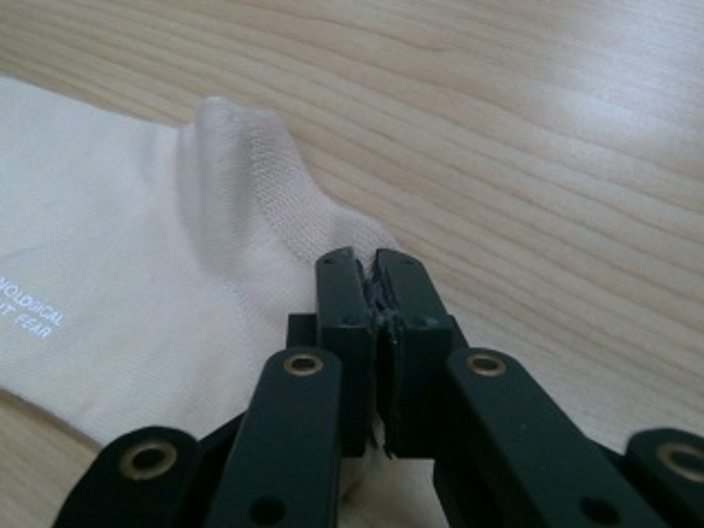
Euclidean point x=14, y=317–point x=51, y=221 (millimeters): 28
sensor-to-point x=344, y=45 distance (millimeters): 160
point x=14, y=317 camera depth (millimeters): 111
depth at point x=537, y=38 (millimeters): 163
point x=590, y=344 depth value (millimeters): 112
